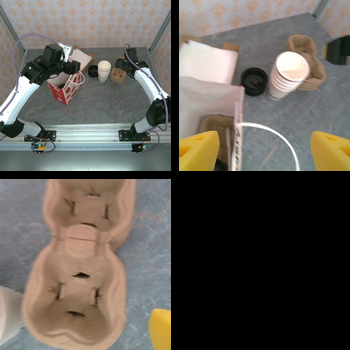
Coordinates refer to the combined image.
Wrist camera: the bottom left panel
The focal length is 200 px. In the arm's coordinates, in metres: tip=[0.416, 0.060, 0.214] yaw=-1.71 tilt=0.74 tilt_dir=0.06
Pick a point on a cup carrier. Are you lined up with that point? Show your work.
Cup carrier: pixel (77, 255)
Going straight down, the gripper lands at: (92, 306)
Error right in the image ~ -0.011 m
Error up in the image ~ 0.053 m
Image right, in the arm's axes = (cos(yaw), sin(yaw)) = (cos(-1.71), sin(-1.71)) = (-0.139, -0.990)
Image up, in the arm's axes = (-sin(yaw), cos(yaw)) = (0.990, -0.139)
Move = error right * image right + error up * image up = -0.011 * (-0.139, -0.990) + 0.053 * (0.990, -0.139) = (0.054, 0.004) m
New position = tip + move = (0.416, 0.060) + (0.054, 0.004) = (0.470, 0.064) m
Distance to move = sqrt(0.054**2 + 0.004**2) = 0.054 m
Lined up (within 0.02 m)? 0.054 >= 0.02, so no
